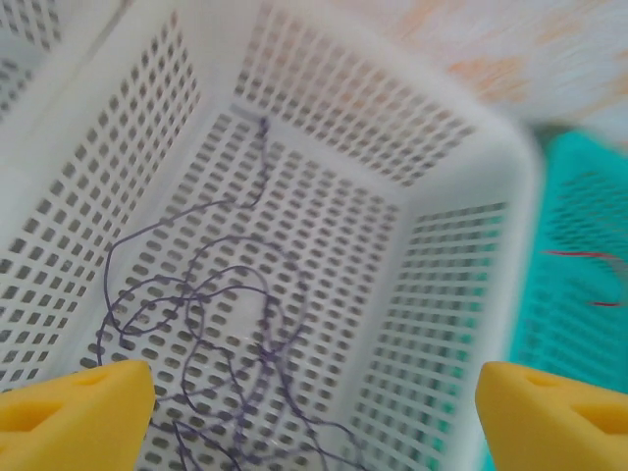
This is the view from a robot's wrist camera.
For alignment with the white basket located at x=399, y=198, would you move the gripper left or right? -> The answer is right.
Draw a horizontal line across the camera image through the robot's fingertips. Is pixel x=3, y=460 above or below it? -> In the camera image, pixel x=3, y=460 is below the robot's fingertips.
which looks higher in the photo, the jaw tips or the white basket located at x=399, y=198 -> In the photo, the white basket located at x=399, y=198 appears higher than the jaw tips.
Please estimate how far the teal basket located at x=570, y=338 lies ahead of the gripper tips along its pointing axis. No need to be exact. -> It's 22 centimeters.
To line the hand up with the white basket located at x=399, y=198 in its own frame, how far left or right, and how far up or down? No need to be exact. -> Go 7 centimeters right and 4 centimeters down.
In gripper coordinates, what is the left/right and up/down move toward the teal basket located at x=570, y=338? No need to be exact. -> You'd move 25 centimeters right and 18 centimeters down.
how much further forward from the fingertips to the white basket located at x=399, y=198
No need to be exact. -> 25 centimeters ahead.
